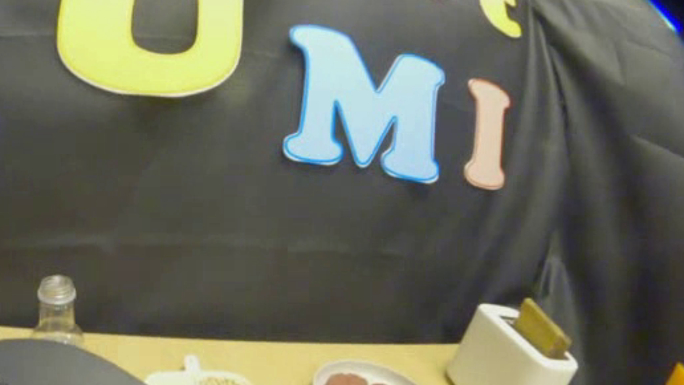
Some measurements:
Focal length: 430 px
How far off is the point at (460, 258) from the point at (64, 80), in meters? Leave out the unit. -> 1.012
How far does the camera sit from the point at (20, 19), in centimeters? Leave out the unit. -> 51.2
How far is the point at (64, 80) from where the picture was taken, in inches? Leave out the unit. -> 22.3
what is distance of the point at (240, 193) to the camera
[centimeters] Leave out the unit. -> 76.6
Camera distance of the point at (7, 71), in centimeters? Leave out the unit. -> 50.8
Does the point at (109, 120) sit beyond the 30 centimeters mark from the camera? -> yes
